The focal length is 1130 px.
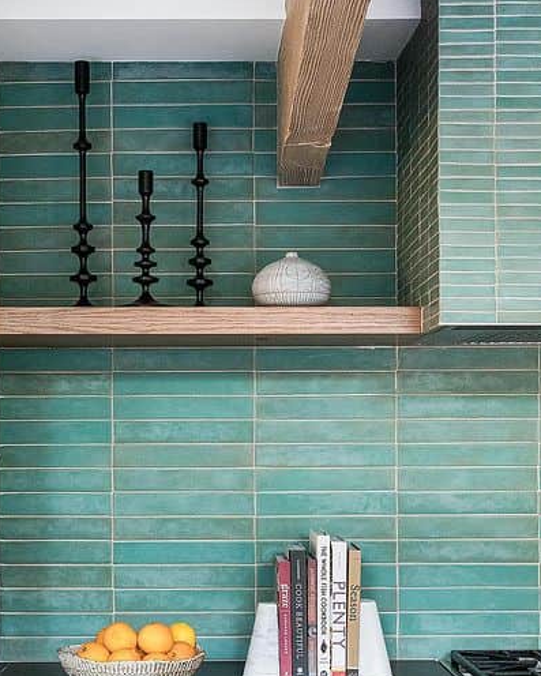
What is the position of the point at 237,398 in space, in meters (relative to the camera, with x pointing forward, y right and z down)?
(2.83, -0.08, 0.15)

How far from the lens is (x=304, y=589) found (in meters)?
2.54

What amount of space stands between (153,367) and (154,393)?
0.07 m

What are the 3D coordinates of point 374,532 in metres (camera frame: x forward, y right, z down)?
(2.81, 0.26, 0.48)

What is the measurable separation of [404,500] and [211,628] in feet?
1.88

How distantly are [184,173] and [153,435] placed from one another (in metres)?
0.67

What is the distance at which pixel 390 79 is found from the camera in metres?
2.93

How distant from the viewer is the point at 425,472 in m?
2.83

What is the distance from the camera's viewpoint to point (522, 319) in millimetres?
2398

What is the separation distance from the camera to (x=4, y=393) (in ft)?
9.20

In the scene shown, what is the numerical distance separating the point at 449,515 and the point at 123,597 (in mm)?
835

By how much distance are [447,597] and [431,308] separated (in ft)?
2.57

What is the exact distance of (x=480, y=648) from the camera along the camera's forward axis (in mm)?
2802

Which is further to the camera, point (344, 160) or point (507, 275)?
point (344, 160)

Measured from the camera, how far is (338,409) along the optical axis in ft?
9.32

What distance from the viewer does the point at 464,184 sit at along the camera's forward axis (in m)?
2.41

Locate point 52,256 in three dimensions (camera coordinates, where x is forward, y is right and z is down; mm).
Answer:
(2848, -552, -205)

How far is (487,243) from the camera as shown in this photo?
94.5 inches

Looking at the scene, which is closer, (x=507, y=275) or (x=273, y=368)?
(x=507, y=275)

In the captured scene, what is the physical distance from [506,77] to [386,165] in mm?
544

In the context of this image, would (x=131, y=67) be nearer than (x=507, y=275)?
No
